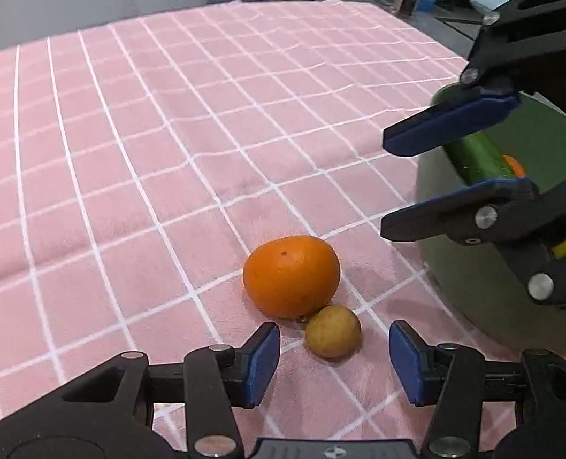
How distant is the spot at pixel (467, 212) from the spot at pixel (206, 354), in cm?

8.9 cm

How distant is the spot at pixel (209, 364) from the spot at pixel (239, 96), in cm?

24.9 cm

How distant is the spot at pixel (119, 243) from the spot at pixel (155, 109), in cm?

12.7 cm

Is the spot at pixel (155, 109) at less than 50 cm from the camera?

yes

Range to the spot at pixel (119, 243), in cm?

19.9 cm

